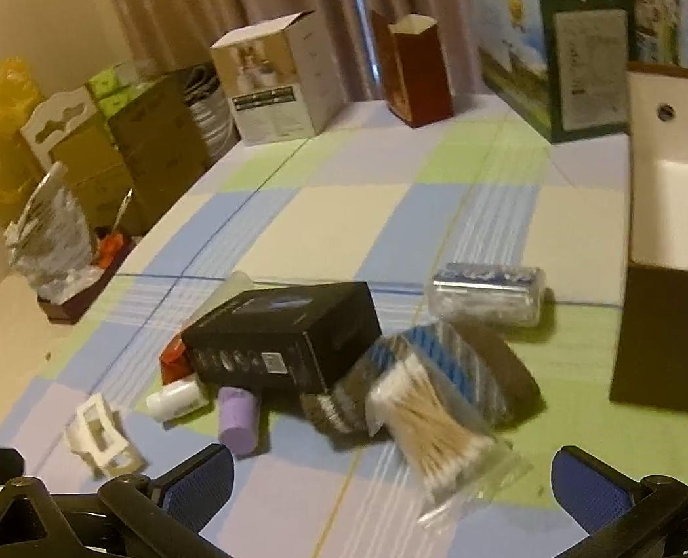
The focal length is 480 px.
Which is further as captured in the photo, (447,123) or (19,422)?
(447,123)

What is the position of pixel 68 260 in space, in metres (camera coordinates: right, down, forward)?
(-0.721, -0.064, 1.143)

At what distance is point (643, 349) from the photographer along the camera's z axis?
0.757ft

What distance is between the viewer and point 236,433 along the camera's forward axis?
1.016ft

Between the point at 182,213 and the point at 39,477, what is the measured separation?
0.408 meters

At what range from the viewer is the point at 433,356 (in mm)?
303

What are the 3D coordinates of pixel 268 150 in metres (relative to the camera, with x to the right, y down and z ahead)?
(-0.118, -0.199, 0.740)

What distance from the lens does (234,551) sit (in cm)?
26.6

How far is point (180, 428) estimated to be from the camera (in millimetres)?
360

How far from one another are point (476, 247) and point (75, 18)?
2.032 meters

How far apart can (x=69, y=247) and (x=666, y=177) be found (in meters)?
1.280

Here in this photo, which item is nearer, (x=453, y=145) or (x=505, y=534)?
(x=505, y=534)

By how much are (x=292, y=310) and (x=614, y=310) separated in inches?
9.31

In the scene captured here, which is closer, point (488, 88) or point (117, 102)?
point (488, 88)

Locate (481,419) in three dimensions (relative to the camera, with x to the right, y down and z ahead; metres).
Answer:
(0.079, 0.081, 0.269)

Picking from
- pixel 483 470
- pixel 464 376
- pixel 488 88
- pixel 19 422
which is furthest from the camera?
pixel 488 88

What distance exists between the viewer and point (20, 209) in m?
1.384

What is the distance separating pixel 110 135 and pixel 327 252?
3.124ft

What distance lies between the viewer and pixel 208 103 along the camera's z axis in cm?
154.1

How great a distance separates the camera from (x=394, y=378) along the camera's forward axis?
273 millimetres

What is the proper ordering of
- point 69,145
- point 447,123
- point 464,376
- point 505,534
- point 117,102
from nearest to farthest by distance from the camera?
point 505,534
point 464,376
point 447,123
point 69,145
point 117,102

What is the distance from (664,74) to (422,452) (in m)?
0.437

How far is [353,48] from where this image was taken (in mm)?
1494
